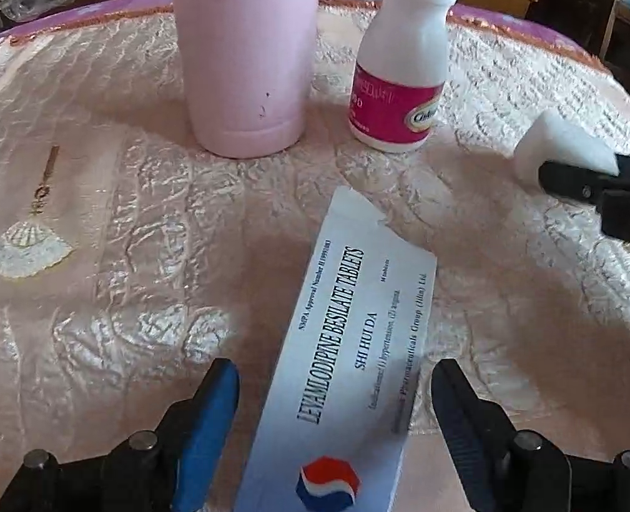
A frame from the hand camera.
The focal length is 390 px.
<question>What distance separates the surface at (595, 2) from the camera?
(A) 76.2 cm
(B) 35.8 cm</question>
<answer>(A)</answer>
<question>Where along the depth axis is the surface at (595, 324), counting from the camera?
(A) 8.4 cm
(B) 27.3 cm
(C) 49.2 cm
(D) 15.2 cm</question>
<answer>(D)</answer>
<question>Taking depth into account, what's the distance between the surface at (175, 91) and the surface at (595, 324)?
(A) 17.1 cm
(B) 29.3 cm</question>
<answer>(B)</answer>
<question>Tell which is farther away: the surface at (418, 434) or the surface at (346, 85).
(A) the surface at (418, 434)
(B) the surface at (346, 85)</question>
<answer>(B)</answer>
